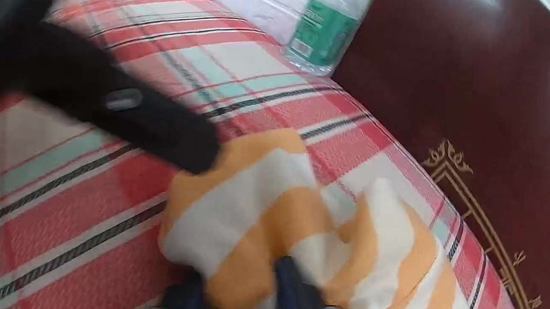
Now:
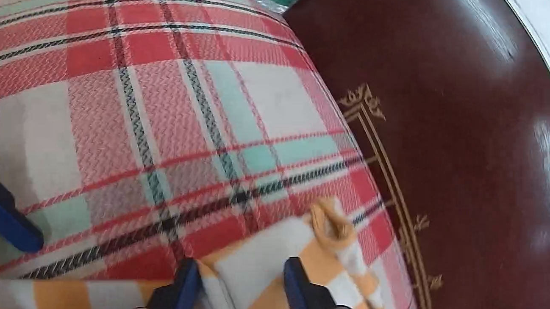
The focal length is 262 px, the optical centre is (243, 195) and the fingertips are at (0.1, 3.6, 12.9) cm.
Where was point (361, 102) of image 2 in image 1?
[445, 159]
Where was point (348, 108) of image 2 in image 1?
[434, 169]
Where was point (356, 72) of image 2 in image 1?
[430, 126]
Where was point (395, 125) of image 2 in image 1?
[482, 175]
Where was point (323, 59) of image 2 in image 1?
[391, 121]
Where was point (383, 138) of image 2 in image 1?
[474, 191]
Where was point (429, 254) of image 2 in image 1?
[527, 282]
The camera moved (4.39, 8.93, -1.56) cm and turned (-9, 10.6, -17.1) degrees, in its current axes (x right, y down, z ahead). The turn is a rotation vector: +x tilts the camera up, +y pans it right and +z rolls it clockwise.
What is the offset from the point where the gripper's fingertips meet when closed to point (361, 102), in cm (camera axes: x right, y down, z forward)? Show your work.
Same point in image 1: (445, 159)
Lens distortion: too large to triangulate
Estimated depth: about 25.7 cm
Right of the camera: about 13.1 cm
Down from the camera: about -10.4 cm
Offset = (right, down, depth) - fingertips = (13.1, -10.4, 25.7) - (0.1, 3.6, 12.9) = (13.0, -14.0, 12.8) cm
Would closing now pinch that exact spot? no
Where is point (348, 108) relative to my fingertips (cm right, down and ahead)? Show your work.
Same point in image 1: (434, 169)
Lens distortion: too large to triangulate
Estimated depth: about 27.0 cm
Right of the camera: about 12.0 cm
Down from the camera: about -9.9 cm
Offset = (right, down, depth) - fingertips = (12.0, -9.9, 27.0) - (0.1, 3.6, 12.9) = (11.9, -13.5, 14.1) cm
Would closing now pinch that exact spot? no
